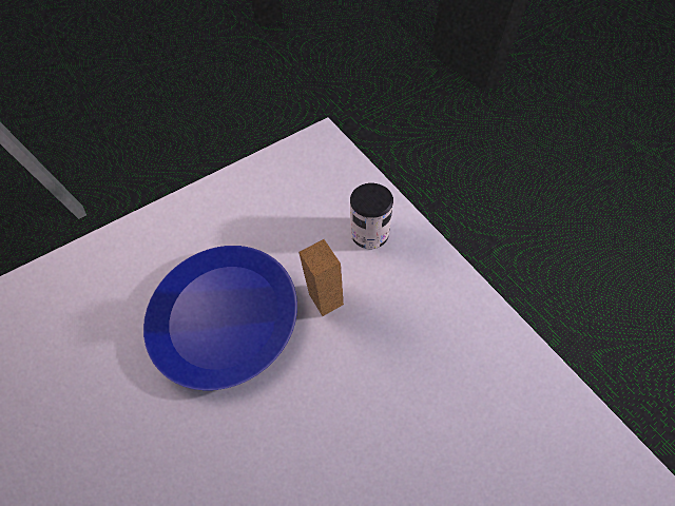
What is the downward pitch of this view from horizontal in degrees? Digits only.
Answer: 60
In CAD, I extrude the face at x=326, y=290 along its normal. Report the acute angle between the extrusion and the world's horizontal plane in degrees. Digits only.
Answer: 0
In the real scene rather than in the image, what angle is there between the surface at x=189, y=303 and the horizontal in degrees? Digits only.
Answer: 0
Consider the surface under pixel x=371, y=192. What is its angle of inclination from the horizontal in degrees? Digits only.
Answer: 0
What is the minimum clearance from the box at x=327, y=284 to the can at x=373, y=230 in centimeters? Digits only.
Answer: 9
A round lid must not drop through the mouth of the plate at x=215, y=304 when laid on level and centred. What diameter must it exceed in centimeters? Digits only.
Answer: 26
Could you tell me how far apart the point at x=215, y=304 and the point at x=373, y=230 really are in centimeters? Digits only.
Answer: 31
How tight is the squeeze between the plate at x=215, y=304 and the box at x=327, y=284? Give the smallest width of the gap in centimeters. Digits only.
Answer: 2
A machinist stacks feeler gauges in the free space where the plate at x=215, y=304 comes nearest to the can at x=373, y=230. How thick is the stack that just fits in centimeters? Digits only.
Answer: 14
